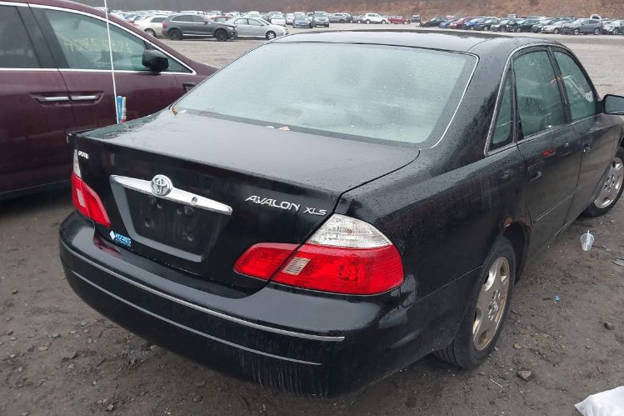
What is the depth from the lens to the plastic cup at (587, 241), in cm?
443.0
